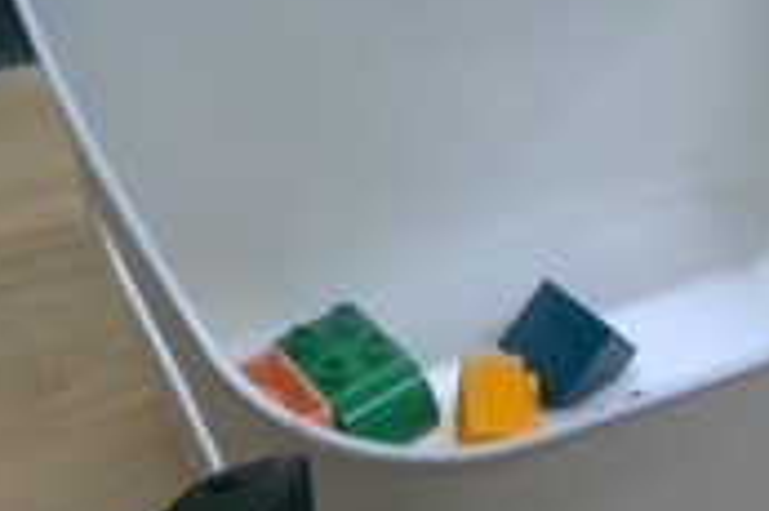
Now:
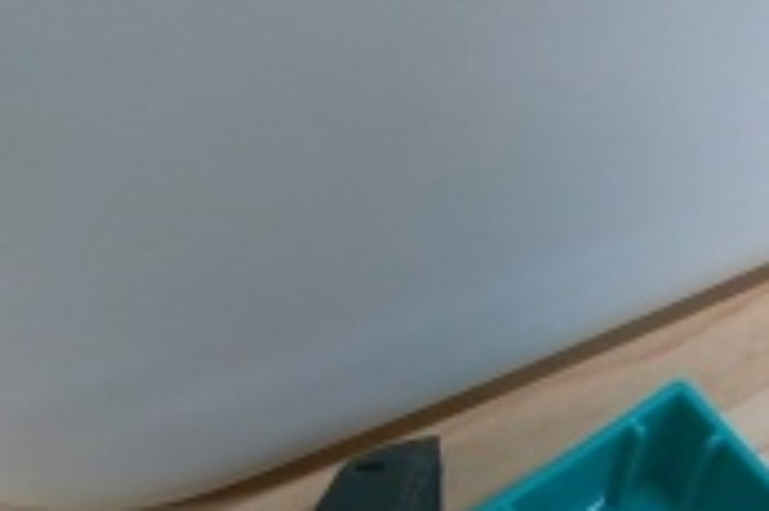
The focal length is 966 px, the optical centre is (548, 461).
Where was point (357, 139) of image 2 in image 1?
out of view
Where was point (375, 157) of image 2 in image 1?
out of view
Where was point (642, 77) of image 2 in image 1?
out of view
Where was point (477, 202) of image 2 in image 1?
out of view
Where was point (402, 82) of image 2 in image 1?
out of view
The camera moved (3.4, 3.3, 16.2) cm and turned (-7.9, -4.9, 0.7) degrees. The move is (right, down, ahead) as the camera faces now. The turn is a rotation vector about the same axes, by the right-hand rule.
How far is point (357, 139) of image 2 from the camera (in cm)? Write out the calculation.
Match in image 1: out of view, so can't triangulate
Depth by eye ~ 7.1 cm
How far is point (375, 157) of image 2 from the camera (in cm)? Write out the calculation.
Match in image 1: out of view, so can't triangulate
Depth by eye ~ 7.4 cm
